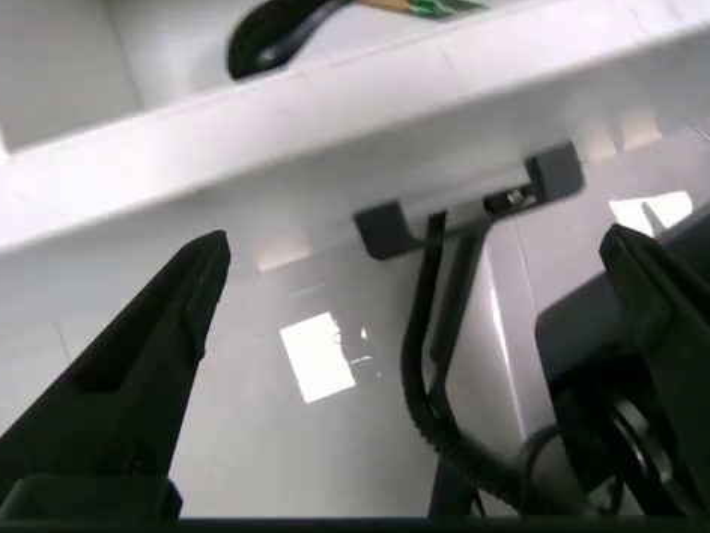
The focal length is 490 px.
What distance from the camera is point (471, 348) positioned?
15.88 inches

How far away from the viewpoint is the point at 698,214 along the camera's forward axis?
15.56 inches

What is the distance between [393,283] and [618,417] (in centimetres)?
25.3

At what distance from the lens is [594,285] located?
389mm

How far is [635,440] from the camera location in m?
0.408

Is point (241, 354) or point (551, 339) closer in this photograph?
point (551, 339)

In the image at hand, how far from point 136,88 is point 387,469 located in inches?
17.84

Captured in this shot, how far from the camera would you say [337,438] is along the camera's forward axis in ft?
1.777

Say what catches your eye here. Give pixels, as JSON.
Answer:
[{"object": "black utensil", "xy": [280, 33]}, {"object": "black drawer handle", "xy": [468, 216]}]

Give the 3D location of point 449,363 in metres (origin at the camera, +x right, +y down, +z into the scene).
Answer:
(0.081, 0.083, 0.412)

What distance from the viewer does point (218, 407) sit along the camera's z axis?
21.83 inches

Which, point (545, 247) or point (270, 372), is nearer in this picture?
point (545, 247)

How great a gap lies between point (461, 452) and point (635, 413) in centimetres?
16.4

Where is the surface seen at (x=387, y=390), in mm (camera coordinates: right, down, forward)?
(37, 139, 542)

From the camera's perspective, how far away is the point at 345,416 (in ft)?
1.774

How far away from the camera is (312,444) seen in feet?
1.777

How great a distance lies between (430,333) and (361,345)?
9.7cm
